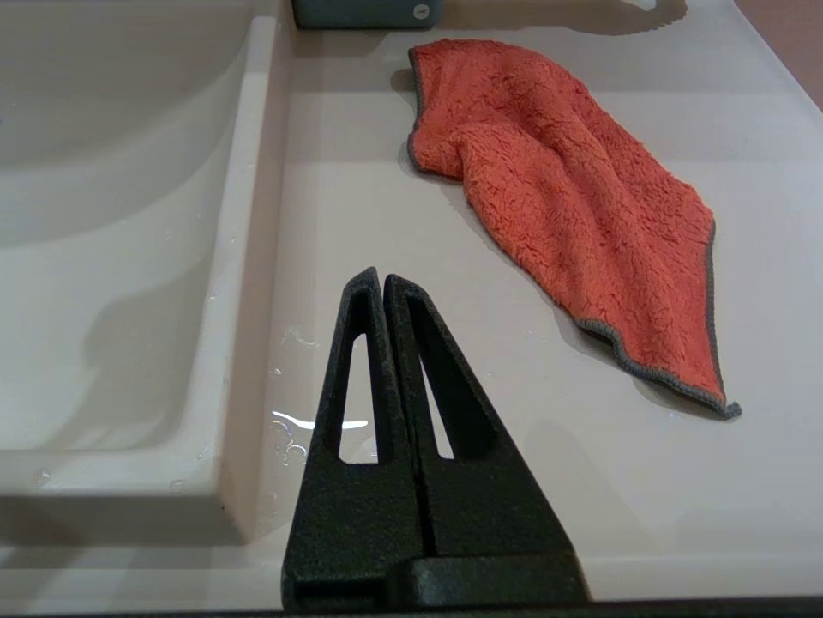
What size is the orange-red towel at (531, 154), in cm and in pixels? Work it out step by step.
Actual span ≈ 24.8 cm
Edges: (419, 45), (714, 333)
Span in the image = √((714 − 419)² + (333 − 45)²) = 412 px
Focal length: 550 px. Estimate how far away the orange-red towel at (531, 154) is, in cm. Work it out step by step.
Depth = focal length × actual span / span in the image = 550 × 24.8 / 412 = 33.1 cm
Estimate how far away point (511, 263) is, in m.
0.298
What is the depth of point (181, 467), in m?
0.188
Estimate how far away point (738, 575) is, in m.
0.208
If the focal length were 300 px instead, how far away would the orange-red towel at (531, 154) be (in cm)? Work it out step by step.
Depth = focal length × actual span / span in the image = 300 × 24.8 / 412 = 18.1 cm
